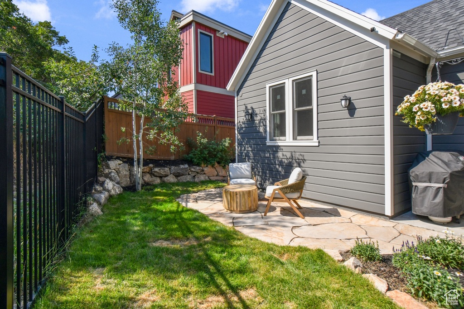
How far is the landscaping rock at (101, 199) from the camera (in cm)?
489.1
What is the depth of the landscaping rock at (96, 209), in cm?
416.0
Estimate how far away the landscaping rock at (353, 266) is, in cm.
249.6
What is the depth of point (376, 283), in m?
2.199
